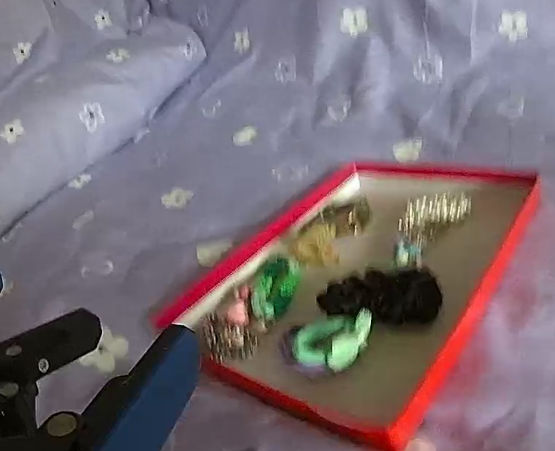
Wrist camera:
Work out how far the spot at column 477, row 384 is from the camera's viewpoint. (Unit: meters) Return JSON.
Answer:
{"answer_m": 0.224}
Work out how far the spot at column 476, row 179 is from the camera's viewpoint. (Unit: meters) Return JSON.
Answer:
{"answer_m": 0.398}
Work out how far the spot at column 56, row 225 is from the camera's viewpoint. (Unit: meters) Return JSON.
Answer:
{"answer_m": 0.566}
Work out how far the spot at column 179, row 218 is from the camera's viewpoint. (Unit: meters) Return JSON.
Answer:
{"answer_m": 0.510}
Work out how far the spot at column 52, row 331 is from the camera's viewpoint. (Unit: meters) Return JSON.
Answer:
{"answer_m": 0.159}
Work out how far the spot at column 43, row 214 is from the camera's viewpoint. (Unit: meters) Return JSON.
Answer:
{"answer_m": 0.608}
